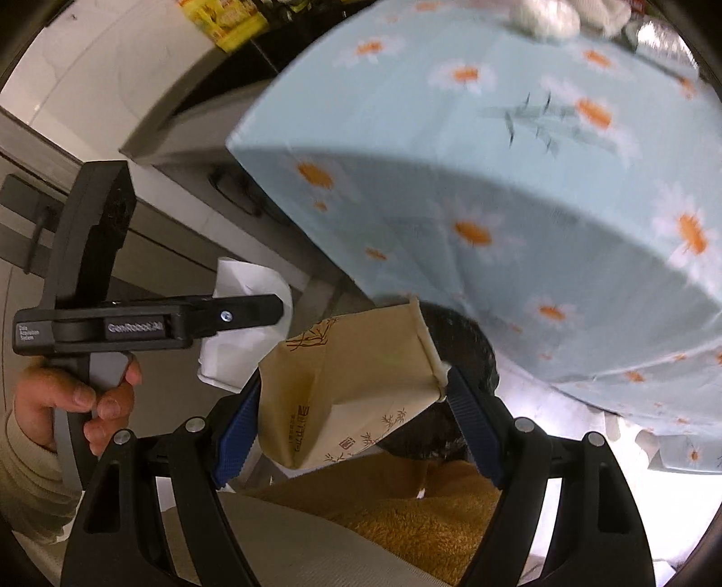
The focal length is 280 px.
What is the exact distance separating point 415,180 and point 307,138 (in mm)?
67

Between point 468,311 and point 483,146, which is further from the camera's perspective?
point 468,311

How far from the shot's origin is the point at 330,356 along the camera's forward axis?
0.105 metres

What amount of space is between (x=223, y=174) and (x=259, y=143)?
0.224 m

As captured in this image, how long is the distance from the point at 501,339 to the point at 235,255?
0.754 m

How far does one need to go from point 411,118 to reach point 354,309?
0.936 meters

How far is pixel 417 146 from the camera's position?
0.106m

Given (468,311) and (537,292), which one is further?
(468,311)

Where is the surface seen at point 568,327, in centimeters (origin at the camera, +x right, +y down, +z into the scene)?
(16.5, 2.2, 17.0)

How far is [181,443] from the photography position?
6.1 centimetres

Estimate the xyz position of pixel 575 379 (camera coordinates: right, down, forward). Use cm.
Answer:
(30.4, 11.2, 28.8)

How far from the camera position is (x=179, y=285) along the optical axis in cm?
66.9

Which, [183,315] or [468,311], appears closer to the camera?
[183,315]

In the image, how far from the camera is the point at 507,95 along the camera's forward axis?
0.314 feet

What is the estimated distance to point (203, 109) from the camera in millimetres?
257

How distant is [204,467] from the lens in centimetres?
5.7

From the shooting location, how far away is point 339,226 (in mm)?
249
